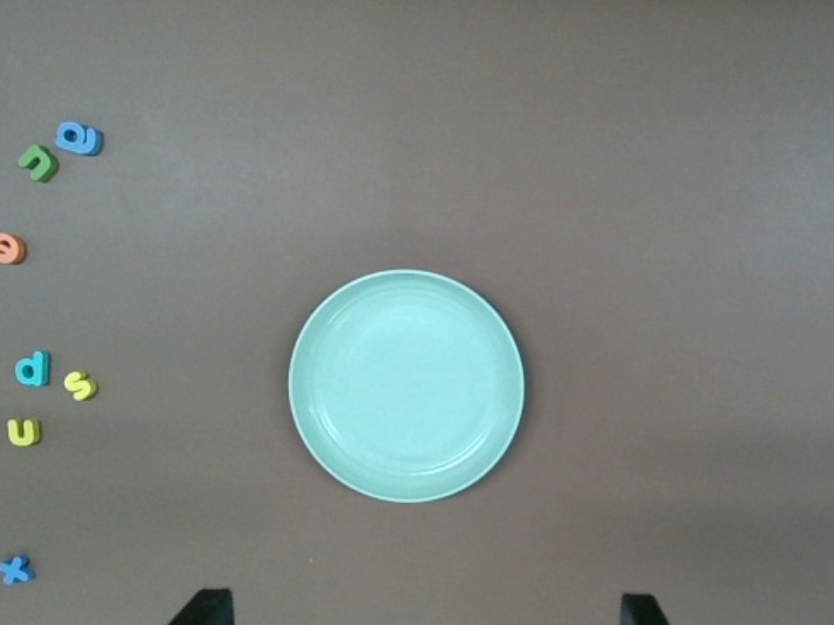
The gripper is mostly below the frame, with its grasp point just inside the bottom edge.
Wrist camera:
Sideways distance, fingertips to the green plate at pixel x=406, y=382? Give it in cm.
Left 4.6 centimeters
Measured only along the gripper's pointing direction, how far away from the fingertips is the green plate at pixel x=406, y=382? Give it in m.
0.412 meters
